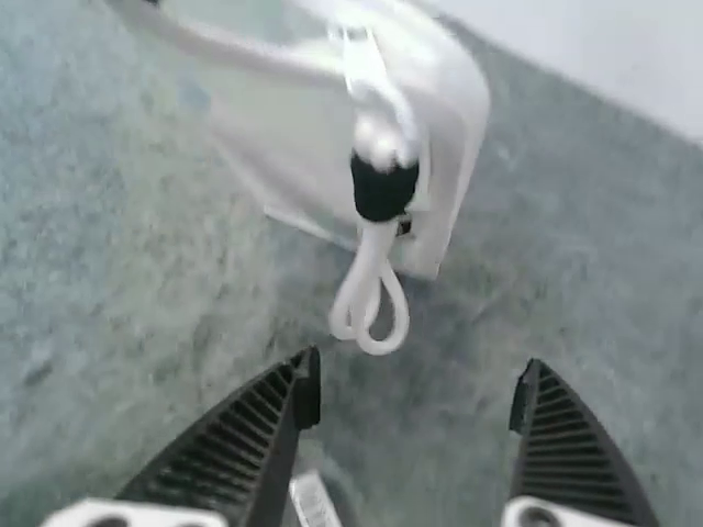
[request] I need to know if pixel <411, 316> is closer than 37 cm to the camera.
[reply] Yes.
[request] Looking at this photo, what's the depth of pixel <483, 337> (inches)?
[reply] About 11 in.
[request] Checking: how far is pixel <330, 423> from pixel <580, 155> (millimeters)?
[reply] About 257 mm.
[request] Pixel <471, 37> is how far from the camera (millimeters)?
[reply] About 419 mm.
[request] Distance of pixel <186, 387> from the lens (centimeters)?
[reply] About 26 cm.
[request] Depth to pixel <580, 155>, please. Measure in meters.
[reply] About 0.36 m.
